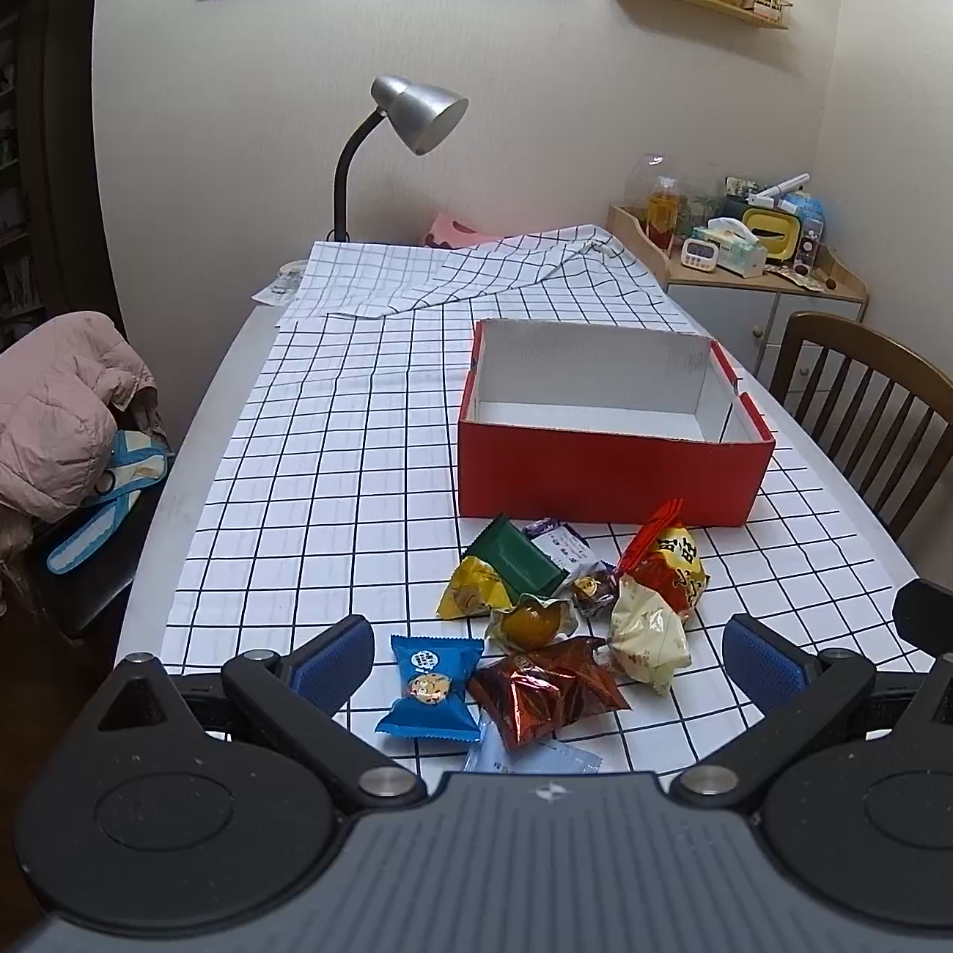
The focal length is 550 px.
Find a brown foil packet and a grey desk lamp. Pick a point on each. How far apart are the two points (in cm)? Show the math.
Brown foil packet: at (532, 693), depth ≈ 33.2 cm
Grey desk lamp: at (422, 113), depth ≈ 76.4 cm
Offset across the image ≈ 79.8 cm
Depth offset = 76.4 - 33.2 = 43.2 cm
Total distance = sqrt(offset across the image^2 + depth offset^2) = sqrt(79.8^2 + 43.2^2) = 90.7 cm
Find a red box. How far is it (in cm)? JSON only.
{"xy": [610, 445], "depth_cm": 45.2}
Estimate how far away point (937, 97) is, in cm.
76.7
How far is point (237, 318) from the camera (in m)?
1.155
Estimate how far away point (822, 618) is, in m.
0.449
